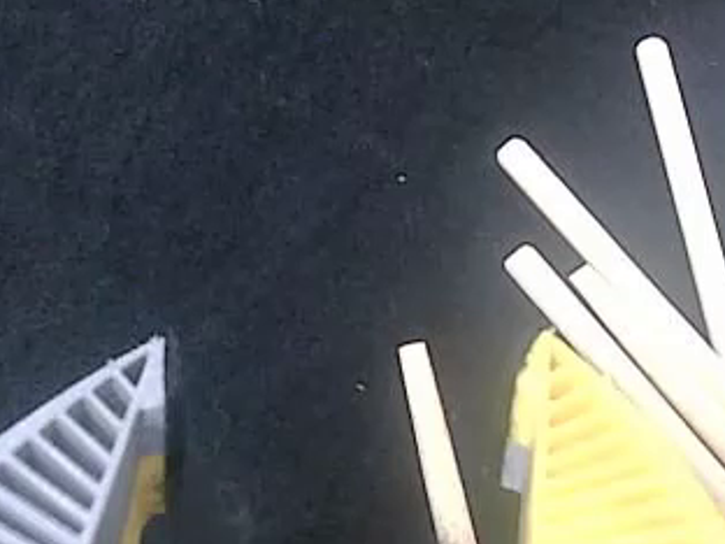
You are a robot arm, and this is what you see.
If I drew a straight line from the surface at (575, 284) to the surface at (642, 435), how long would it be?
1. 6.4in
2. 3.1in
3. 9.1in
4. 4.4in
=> 2.
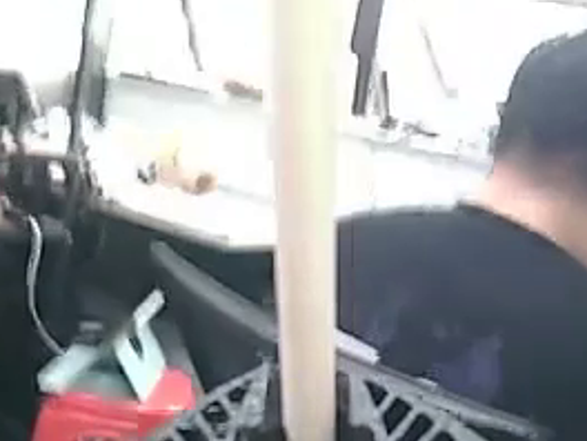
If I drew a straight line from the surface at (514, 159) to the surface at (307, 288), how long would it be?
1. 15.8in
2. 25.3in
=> 2.
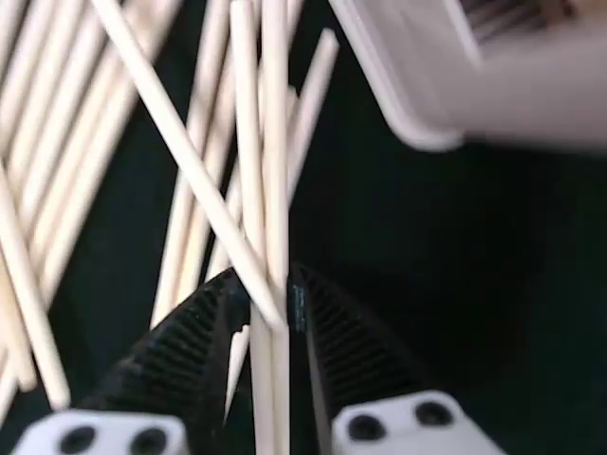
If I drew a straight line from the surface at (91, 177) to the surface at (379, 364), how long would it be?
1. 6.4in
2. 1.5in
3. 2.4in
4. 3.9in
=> 4.
